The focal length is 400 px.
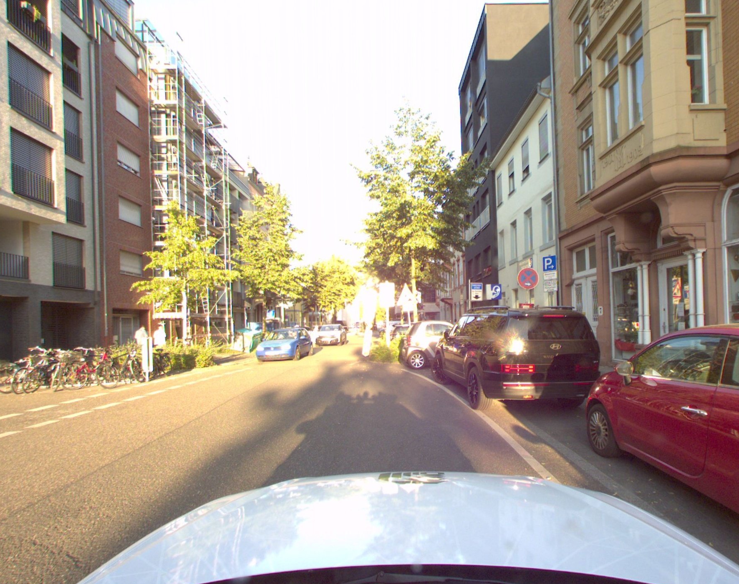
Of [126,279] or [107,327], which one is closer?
[107,327]

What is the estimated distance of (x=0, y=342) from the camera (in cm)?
1613

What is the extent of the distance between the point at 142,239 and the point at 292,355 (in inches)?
511

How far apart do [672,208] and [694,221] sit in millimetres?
492

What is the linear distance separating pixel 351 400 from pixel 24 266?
52.0 feet

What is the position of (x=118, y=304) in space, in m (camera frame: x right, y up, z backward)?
(-12.57, -0.69, -21.79)

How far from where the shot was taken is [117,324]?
968 inches

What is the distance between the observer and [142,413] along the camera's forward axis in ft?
25.0

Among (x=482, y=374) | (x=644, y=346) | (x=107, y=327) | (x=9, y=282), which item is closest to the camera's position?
(x=644, y=346)

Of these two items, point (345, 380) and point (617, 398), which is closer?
point (617, 398)

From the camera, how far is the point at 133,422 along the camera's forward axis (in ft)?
22.6

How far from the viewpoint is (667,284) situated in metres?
8.86

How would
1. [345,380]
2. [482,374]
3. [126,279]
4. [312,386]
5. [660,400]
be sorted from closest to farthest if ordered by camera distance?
[660,400], [482,374], [312,386], [345,380], [126,279]

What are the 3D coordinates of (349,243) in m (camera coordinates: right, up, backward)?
(-0.84, 2.12, -18.89)

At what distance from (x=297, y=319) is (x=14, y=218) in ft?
157

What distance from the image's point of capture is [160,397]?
9418mm

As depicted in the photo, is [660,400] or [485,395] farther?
[485,395]

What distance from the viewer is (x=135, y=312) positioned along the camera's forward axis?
962 inches

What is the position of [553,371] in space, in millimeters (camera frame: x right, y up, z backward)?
(2750, -1167, -5702)

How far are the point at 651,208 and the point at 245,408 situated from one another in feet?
31.8

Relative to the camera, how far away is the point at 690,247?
300 inches

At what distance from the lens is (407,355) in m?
12.8

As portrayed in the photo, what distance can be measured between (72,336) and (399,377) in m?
17.2
